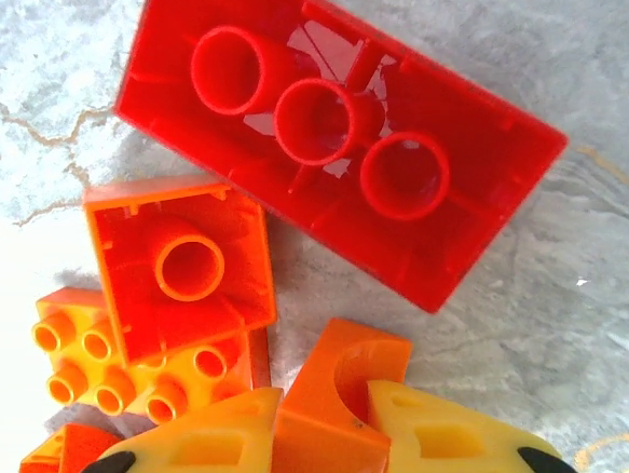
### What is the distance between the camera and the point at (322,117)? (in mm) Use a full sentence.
In this image, the depth of the point at (322,117) is roughly 71 mm.

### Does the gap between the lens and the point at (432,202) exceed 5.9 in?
No

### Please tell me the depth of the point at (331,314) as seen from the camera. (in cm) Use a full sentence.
The distance between the lens and the point at (331,314) is 9.8 cm.

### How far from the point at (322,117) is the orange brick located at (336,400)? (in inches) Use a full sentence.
The direct distance between the orange brick located at (336,400) and the point at (322,117) works out to 1.9 in.

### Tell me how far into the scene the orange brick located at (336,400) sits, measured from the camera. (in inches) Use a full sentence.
The depth of the orange brick located at (336,400) is 2.7 in.

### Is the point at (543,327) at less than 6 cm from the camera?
No

